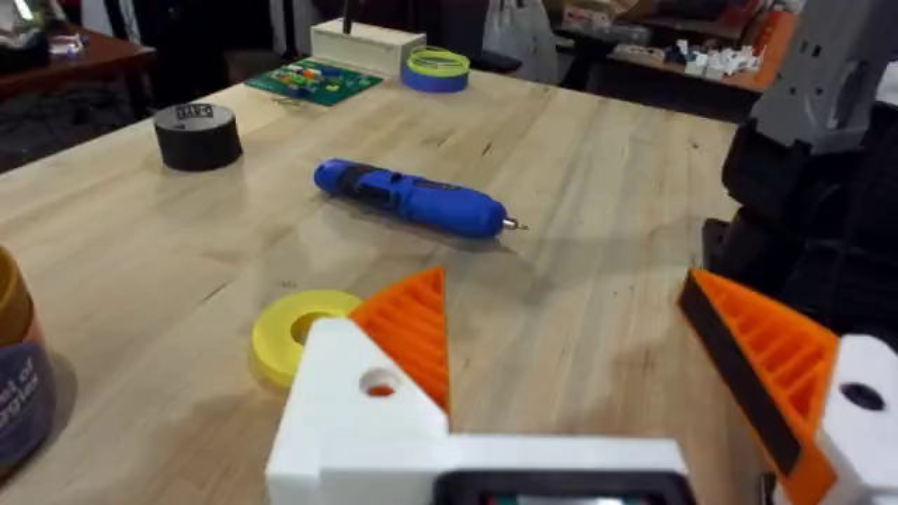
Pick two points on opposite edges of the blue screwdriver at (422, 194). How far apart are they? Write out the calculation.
Real span ~ 4.3 cm
Opposite edges: (415, 222), (426, 180)
Span in the image = sqrt((426 - 415)**2 + (222 - 180)**2) = 43 px
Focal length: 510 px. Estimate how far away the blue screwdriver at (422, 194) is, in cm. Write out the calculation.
Depth = focal length * real span / span in the image = 510 * 4.3 / 43 = 51.0 cm
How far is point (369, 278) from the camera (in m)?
0.446
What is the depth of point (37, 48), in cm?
104.8
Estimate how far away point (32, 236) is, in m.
0.452
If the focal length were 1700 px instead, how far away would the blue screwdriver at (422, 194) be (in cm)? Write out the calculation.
Depth = focal length * real span / span in the image = 1700 * 4.3 / 43 = 170.0 cm
